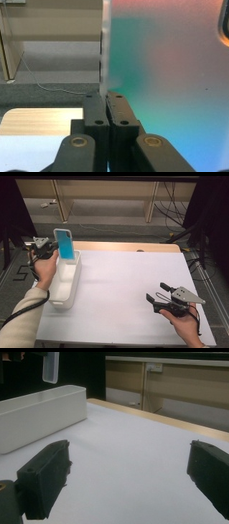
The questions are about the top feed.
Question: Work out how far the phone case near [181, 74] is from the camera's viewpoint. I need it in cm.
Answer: 15.0 cm

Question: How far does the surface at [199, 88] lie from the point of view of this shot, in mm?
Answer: 156 mm

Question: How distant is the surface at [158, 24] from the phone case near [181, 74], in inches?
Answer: 1.5 in

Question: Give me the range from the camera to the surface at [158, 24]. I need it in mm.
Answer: 133 mm

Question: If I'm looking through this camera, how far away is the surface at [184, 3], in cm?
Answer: 13.0 cm

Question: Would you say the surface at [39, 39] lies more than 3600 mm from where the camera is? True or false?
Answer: false

